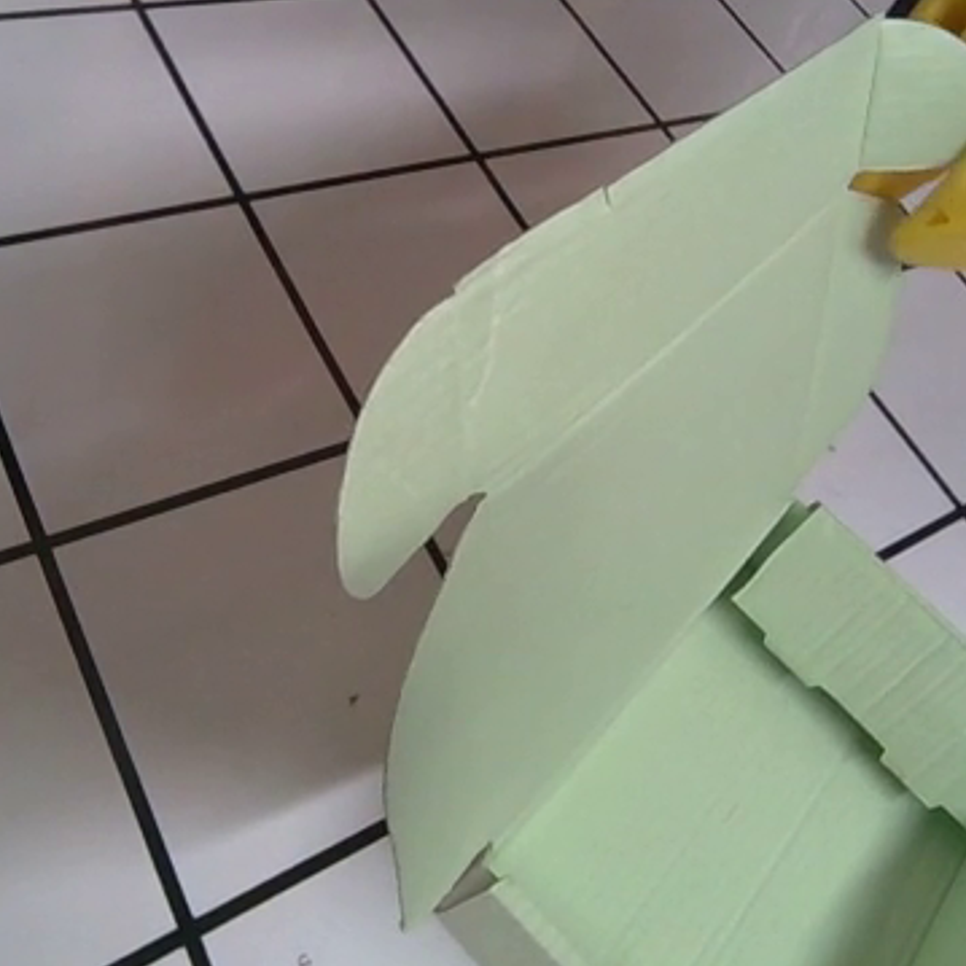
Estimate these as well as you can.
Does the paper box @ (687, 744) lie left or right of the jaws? right
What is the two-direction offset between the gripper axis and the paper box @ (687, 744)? right: 68mm and down: 158mm
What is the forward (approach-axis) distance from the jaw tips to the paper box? 151mm
